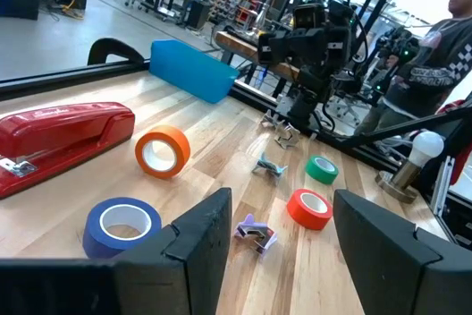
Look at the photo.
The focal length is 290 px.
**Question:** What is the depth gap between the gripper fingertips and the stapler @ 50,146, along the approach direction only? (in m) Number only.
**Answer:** 0.167

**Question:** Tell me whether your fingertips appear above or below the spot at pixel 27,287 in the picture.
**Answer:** above

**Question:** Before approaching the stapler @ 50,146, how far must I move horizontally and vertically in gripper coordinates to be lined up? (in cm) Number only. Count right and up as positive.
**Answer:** -21.2, -3.0

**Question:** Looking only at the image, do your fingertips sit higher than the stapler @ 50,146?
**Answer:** no

